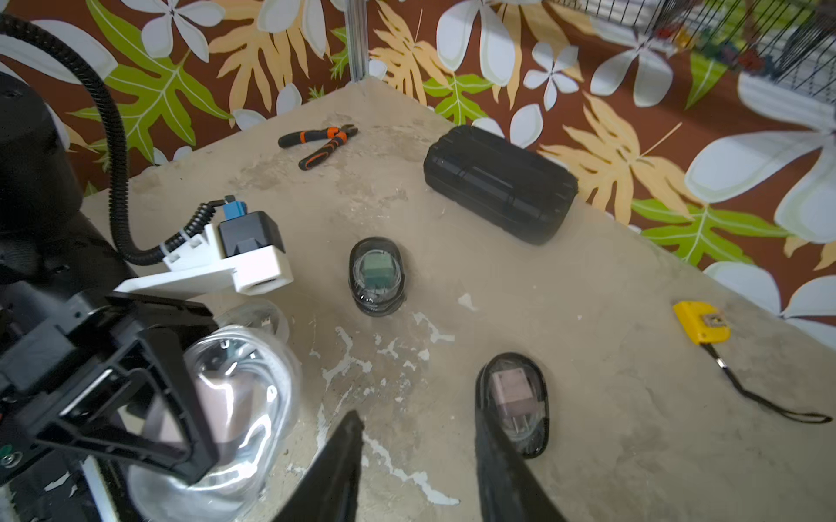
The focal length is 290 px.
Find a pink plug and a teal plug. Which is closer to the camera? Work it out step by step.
Pink plug: at (513, 401), depth ≈ 32.6 cm
Teal plug: at (375, 275), depth ≈ 40.0 cm
Compare the depths: 32.6 < 40.0
Closer: pink plug
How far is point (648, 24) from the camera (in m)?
0.287
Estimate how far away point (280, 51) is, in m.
0.633
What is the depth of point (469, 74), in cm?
60.5
